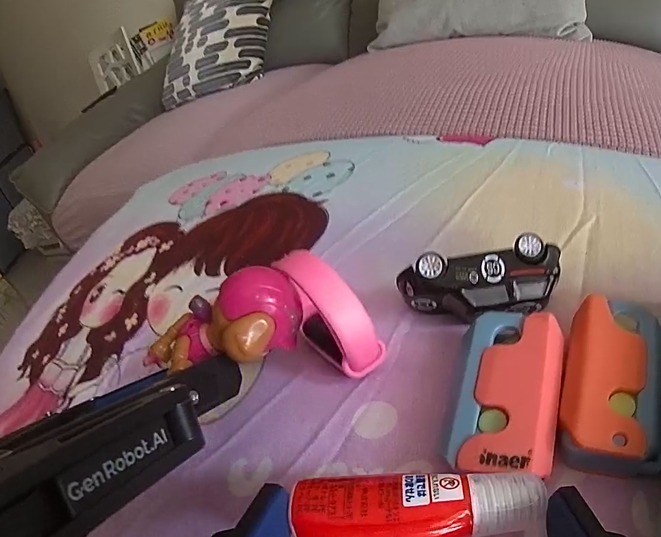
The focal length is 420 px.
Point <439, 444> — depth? Roughly 14.7 cm from the viewpoint.
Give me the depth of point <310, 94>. Depth: 62.9 cm.
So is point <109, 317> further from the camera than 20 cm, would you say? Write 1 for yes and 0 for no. 1
